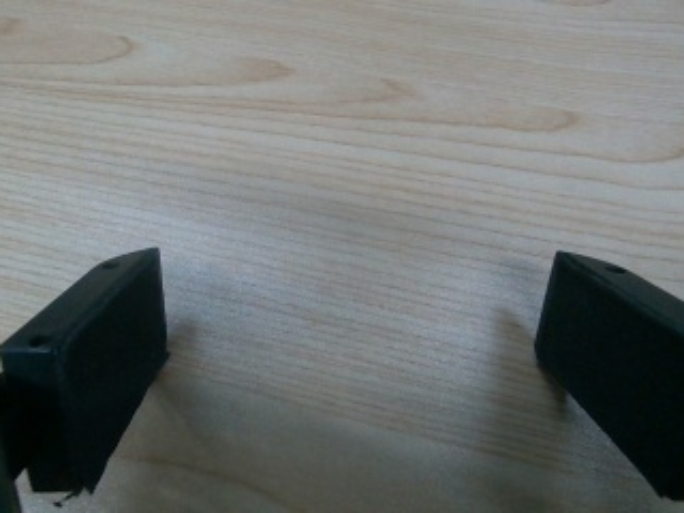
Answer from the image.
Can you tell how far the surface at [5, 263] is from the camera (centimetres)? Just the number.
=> 10.4
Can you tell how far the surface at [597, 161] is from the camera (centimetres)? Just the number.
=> 12.8
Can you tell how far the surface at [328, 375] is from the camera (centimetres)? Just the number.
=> 9.7
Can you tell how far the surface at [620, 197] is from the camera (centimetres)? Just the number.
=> 12.3
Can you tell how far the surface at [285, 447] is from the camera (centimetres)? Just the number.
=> 9.0
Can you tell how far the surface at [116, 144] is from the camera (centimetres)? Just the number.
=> 12.2
